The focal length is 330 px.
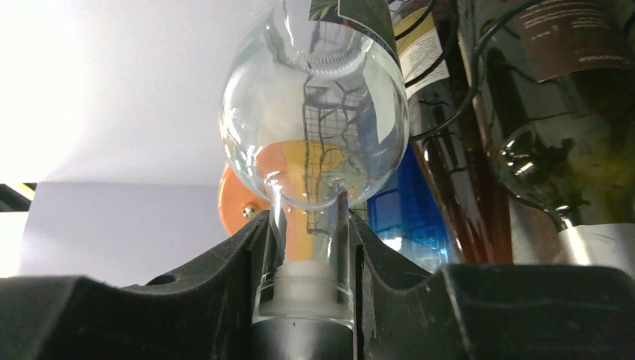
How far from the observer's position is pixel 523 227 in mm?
246

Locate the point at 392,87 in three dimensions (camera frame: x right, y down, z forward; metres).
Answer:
(0.027, -0.036, 0.129)

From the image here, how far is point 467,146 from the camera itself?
0.237m

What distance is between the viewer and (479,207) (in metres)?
0.227

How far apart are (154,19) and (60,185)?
0.823 m

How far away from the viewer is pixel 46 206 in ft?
3.254

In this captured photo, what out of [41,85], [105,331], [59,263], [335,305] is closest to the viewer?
[105,331]

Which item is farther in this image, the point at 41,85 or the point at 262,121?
the point at 41,85

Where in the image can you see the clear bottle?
(314, 112)

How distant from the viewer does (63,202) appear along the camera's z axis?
1.006 metres

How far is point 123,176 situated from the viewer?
104.5cm

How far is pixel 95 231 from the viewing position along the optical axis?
0.989m

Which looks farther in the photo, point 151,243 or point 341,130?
point 151,243

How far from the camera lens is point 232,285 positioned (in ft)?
0.255

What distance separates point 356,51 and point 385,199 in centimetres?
22.9

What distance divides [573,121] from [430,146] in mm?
121

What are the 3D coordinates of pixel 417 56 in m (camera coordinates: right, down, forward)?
(0.080, -0.103, 0.274)

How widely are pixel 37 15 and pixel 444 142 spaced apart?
24.68 inches
